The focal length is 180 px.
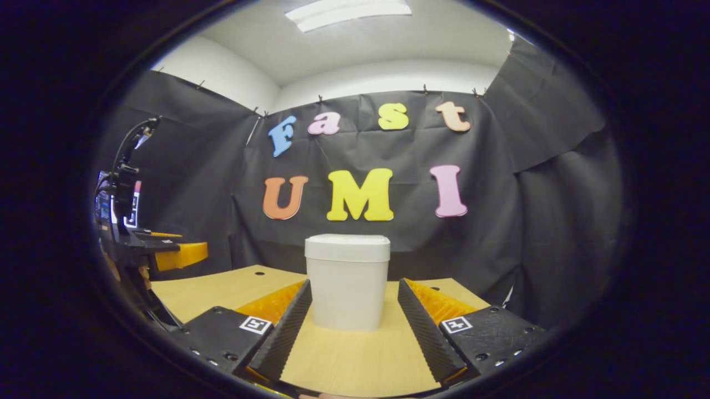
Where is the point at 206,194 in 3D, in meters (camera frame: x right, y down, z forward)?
(-0.944, -0.080, 0.794)

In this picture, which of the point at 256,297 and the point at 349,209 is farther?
the point at 349,209

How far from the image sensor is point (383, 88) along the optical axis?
1.214 metres

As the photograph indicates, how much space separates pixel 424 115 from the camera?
913 millimetres

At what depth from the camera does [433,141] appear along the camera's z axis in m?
0.869

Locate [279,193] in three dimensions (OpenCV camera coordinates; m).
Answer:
(-0.487, -0.083, 1.015)

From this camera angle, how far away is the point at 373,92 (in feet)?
3.432

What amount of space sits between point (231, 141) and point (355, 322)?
4.647 ft

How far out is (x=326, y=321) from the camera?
0.364 m

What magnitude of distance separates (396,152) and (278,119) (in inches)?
39.62

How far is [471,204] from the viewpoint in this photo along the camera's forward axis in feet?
2.449

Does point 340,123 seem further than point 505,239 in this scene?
Yes

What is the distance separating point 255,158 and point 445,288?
148.7 centimetres

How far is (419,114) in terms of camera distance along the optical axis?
3.040ft

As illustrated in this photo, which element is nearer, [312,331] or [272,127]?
[312,331]

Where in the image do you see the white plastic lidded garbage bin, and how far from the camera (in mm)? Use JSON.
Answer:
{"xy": [347, 288], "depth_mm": 355}

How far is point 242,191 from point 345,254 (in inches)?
42.01

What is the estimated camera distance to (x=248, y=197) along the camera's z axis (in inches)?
40.50
